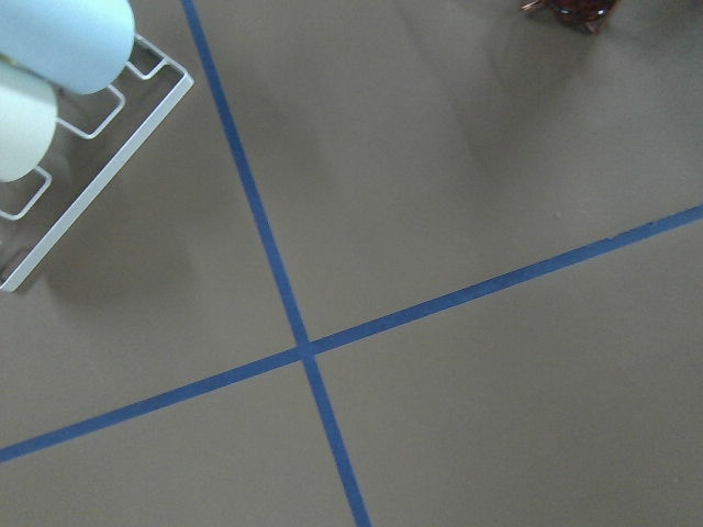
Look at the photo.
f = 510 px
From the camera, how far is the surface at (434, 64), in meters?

0.39 meters.

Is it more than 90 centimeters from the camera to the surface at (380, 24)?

No.

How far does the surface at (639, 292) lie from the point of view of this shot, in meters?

0.36 meters.

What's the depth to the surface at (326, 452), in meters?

0.36 meters.

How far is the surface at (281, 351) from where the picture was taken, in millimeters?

374 millimeters.

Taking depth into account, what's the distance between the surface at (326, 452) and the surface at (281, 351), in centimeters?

8 centimeters.

